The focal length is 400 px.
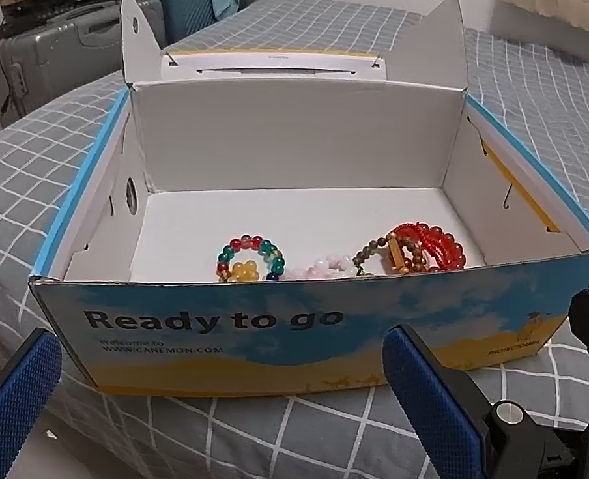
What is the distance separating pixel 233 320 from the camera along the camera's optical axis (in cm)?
18.4

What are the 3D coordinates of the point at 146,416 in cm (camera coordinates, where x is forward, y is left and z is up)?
(26.2, 10.4, -13.3)

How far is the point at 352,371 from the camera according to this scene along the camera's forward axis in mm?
236

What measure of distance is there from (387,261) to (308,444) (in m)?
0.168

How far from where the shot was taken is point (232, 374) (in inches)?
8.77

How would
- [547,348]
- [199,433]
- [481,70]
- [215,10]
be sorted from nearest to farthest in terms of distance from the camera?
[199,433], [547,348], [481,70], [215,10]

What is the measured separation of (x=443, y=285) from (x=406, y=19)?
1197mm

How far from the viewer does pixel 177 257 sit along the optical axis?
33.1cm

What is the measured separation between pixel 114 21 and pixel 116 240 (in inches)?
31.39

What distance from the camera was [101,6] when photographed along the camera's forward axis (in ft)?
2.608

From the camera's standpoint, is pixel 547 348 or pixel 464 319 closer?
pixel 464 319

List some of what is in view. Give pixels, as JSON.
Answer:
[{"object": "multicoloured bead bracelet", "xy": [250, 255]}]

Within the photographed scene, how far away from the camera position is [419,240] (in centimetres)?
34.2

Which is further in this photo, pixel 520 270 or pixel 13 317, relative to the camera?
pixel 13 317

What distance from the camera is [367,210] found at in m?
0.399

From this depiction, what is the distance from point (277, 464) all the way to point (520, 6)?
1.286 metres

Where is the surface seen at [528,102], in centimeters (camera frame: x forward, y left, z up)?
(78.7, -56.4, 30.4)

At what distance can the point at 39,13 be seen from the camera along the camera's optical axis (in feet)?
2.240
